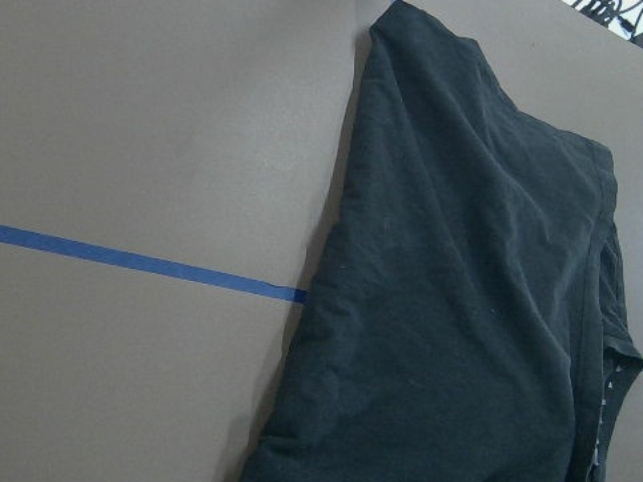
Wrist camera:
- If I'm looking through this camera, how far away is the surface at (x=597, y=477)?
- About 55.6 centimeters from the camera.
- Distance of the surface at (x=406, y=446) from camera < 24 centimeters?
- no
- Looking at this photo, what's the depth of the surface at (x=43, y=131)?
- Somewhere near 37.9 centimeters.
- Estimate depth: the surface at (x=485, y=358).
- It's roughly 52.1 centimeters from the lens.
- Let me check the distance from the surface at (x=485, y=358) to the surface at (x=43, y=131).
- ~37.8 centimeters
